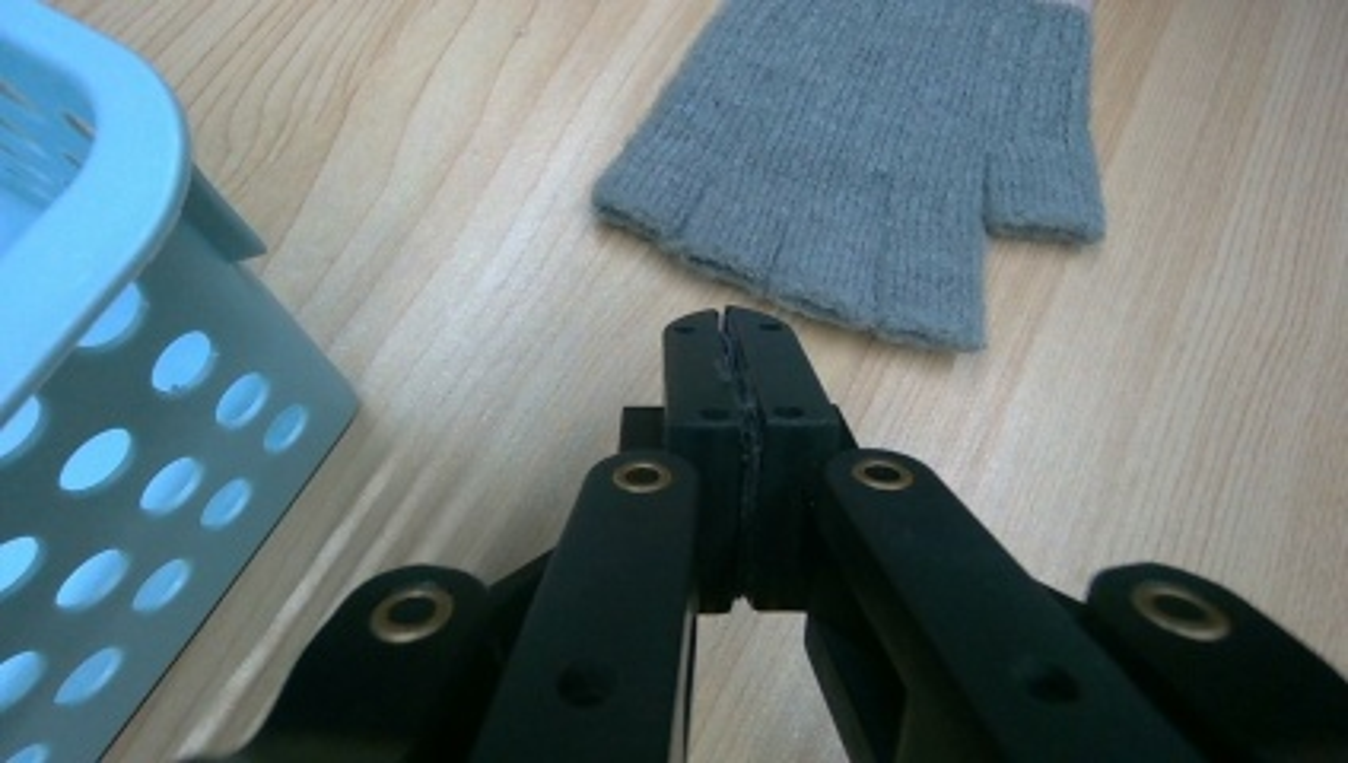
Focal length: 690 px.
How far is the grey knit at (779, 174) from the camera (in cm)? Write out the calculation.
Actual span ≈ 12.3 cm
Endpoints: (605, 174), (1095, 174)
Apparent span = 1095 − 605 = 490 px
Depth = focal length × actual span / apparent span = 690 × 12.3 / 490 = 17.3 cm
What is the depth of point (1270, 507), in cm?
14.6
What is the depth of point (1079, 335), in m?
0.158
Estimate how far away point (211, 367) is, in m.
0.094
